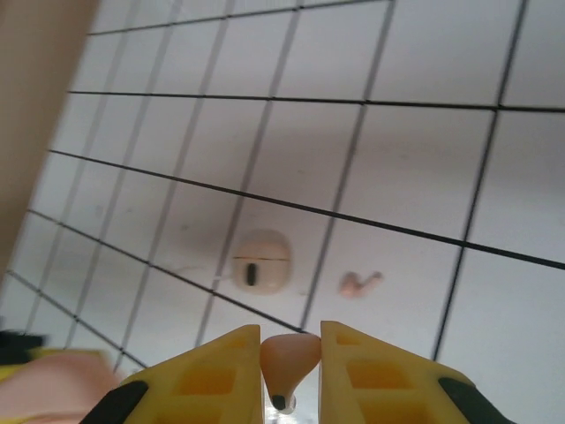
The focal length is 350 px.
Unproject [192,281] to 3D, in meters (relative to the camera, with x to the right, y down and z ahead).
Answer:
(-0.092, 0.067, 0.354)

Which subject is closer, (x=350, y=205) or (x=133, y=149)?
(x=350, y=205)

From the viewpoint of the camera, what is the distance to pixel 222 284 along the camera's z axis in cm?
33.4

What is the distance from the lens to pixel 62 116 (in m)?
0.56

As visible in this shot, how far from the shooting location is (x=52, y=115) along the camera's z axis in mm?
578

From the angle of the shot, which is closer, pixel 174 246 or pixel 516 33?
pixel 516 33

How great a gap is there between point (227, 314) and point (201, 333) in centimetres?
3.6

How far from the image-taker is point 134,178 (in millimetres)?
433

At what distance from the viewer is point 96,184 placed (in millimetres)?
473

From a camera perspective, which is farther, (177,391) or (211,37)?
(211,37)

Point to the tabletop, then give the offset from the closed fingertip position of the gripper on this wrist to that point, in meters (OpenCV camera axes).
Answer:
(424,132), offset (0.107, -0.098, 0.175)

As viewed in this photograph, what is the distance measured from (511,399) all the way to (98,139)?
21.15 inches

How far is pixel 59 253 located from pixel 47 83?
305mm

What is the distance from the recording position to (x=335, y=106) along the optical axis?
31.2cm

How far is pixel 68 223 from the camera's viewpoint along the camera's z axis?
0.49 metres

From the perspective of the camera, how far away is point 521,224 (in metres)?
0.23

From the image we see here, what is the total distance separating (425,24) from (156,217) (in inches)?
12.87

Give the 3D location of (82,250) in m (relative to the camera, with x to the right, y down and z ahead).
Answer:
(-0.264, 0.046, 0.458)
